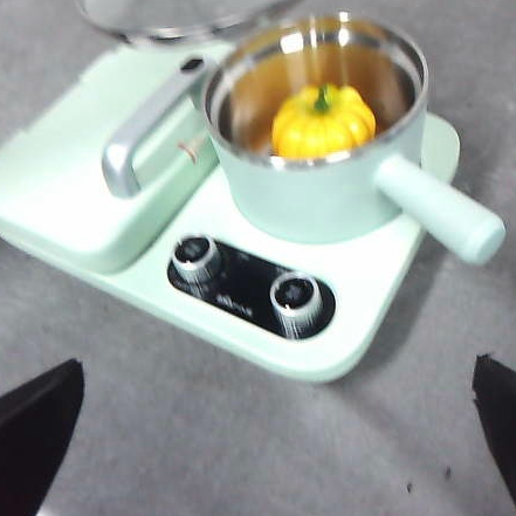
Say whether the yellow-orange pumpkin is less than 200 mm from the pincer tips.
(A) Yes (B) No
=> (B)
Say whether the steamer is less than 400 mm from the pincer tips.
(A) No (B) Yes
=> (B)
